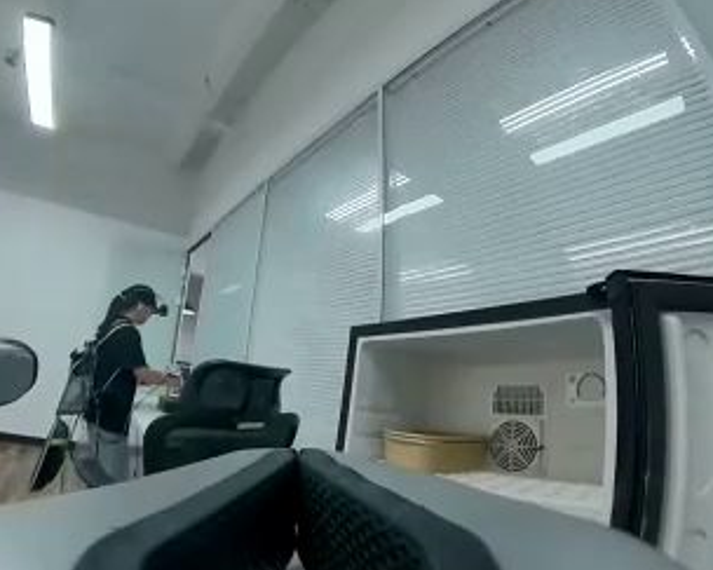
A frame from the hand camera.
Input: Point 587,357 is how far from the camera? Use a full sentence.
Output: From where the picture was taken, point 587,357 is about 52 cm away.
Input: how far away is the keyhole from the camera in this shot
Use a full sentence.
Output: I can't see the keyhole here.
Input: Does point 317,418 or the tan container sit farther from the camera? Use a full sentence.
Output: For point 317,418 versus the tan container, the deeper object is point 317,418.
